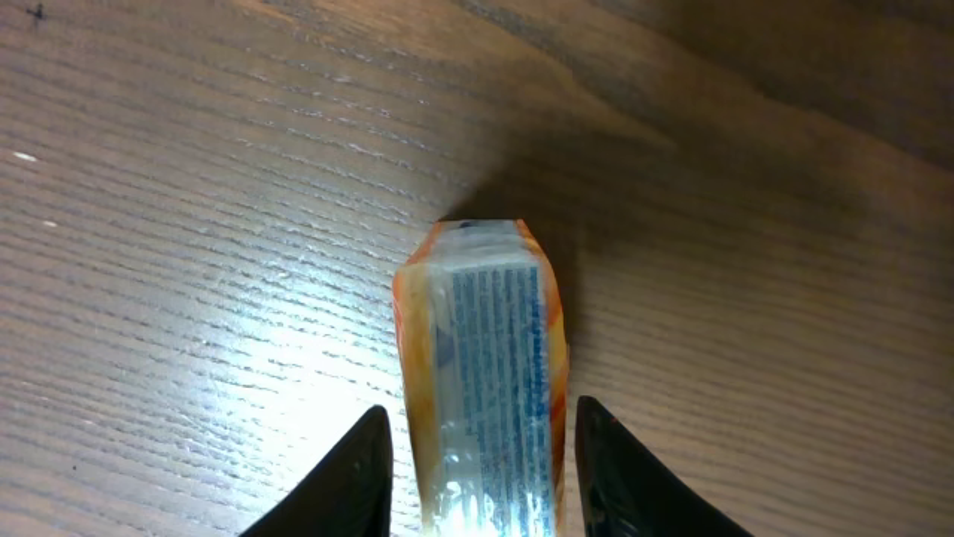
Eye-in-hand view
**How far from the tips of my gripper is the packet located at [479, 312] in mm? Roughly is fine.**
The fingertips are 32 millimeters from the packet located at [479, 312].

